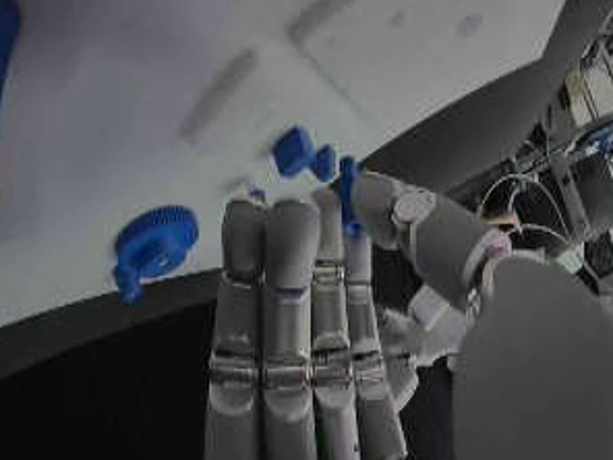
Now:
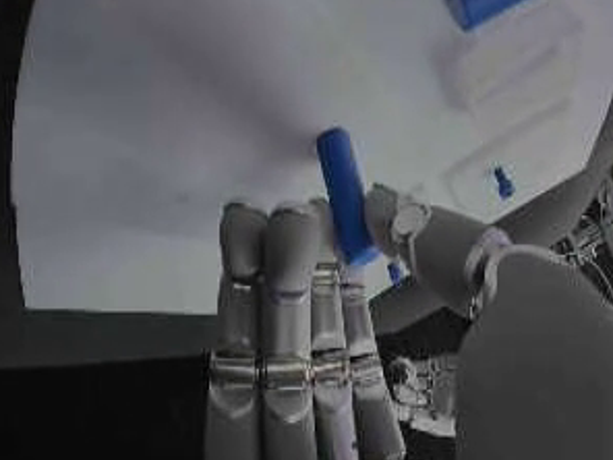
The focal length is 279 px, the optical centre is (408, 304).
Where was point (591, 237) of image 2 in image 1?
[535, 162]
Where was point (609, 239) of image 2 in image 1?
[554, 164]
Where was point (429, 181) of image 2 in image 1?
[268, 46]
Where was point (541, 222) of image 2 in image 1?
[479, 135]
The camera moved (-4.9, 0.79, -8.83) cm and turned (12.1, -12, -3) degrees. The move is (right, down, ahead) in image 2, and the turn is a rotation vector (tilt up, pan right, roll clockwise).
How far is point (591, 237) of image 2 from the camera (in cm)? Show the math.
Match in image 1: (535, 162)
Lens distortion: too large to triangulate
Depth by eye ≈ 117.1 cm
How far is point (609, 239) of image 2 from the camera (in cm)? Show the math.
Match in image 1: (554, 164)
Lens distortion: too large to triangulate
Depth by eye ≈ 109.8 cm
